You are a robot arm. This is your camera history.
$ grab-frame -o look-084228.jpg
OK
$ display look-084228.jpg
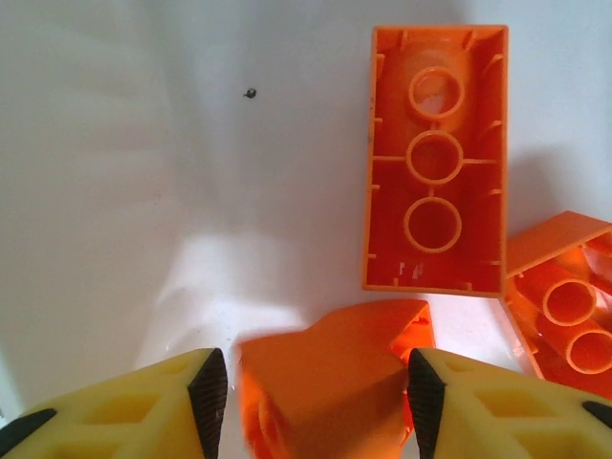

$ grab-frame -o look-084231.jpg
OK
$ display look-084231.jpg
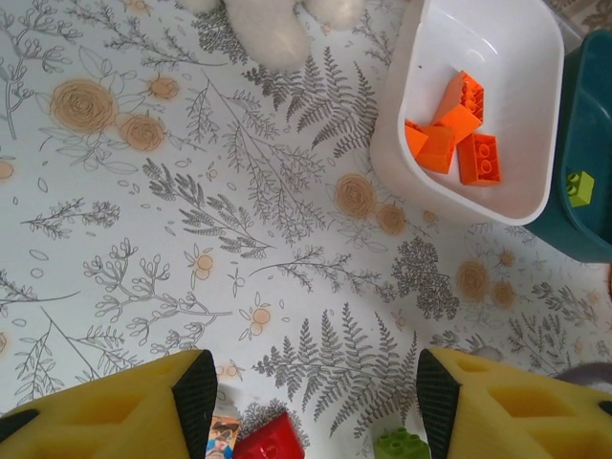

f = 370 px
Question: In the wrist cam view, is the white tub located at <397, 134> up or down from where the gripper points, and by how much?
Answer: 1.6 centimetres up

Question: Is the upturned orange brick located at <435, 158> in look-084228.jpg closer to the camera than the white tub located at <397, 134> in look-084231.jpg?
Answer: yes

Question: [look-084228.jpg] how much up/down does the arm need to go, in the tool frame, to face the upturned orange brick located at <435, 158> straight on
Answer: 4.8 centimetres up

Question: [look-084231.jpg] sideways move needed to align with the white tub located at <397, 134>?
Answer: 6.2 centimetres right

